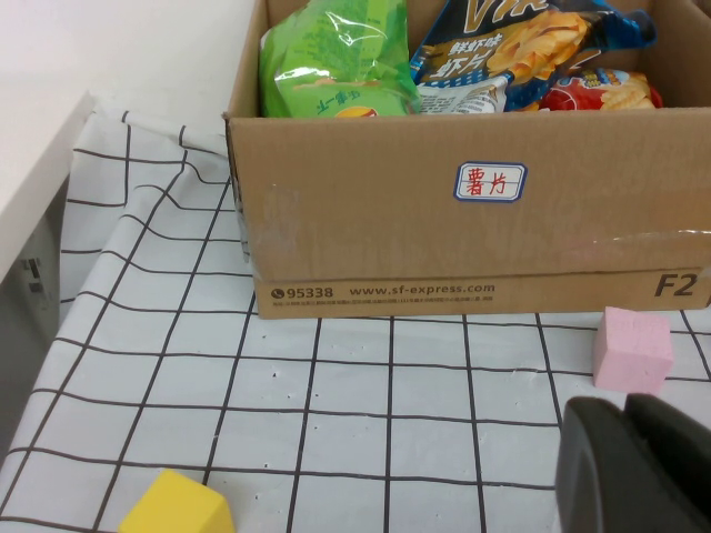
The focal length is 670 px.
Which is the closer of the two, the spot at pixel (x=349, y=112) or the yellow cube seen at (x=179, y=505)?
The yellow cube seen at (x=179, y=505) is closest.
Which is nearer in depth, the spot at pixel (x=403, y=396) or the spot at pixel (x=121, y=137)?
I'd say the spot at pixel (x=403, y=396).
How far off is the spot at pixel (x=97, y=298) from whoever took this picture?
Roughly 43.9 centimetres.
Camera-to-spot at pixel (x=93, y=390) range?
The depth is 39.7 centimetres.
